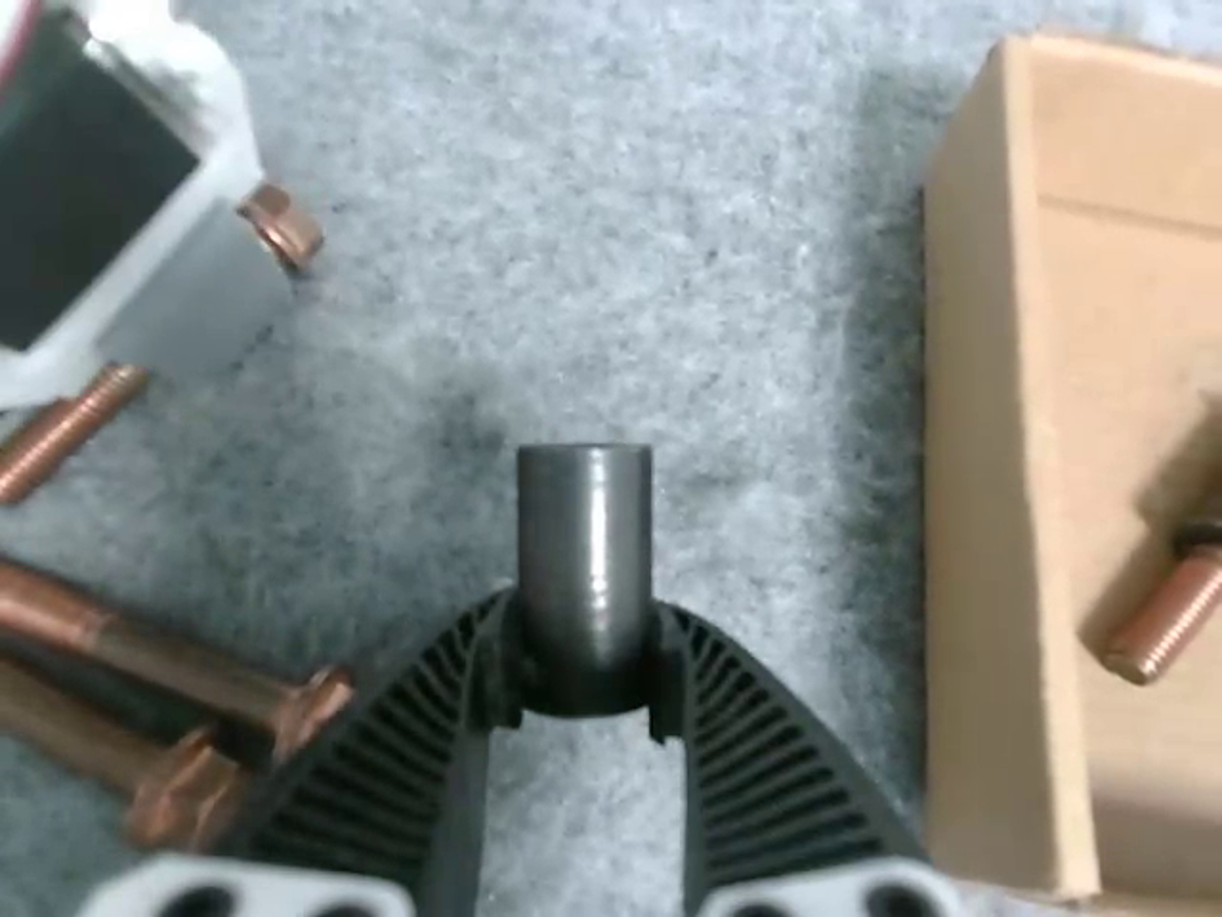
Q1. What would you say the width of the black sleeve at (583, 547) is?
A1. 18 mm

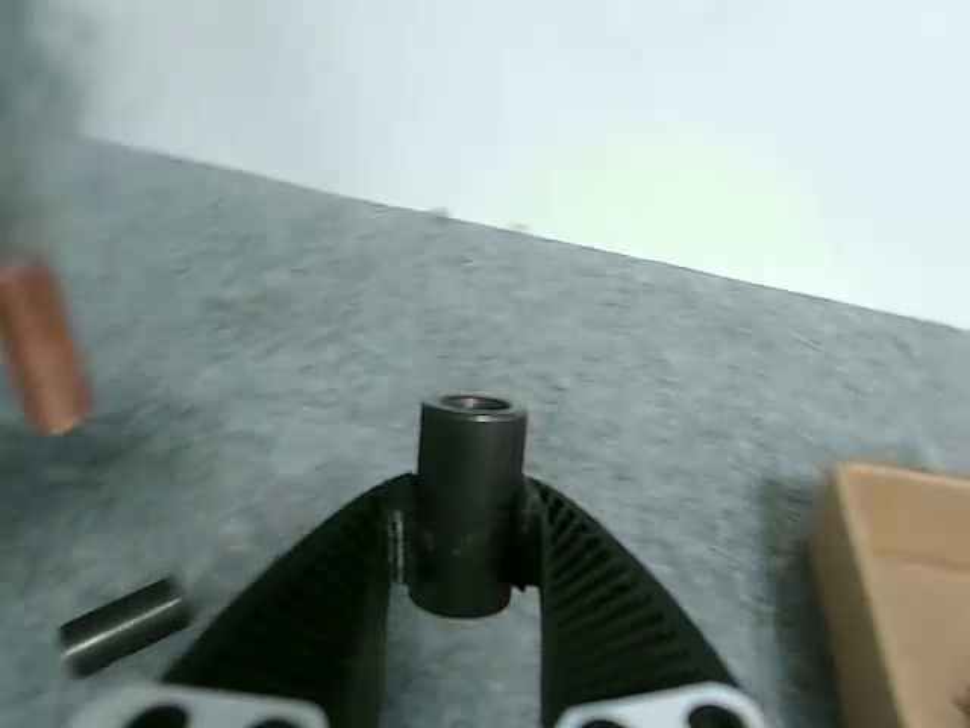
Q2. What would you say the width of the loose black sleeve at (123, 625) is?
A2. 17 mm

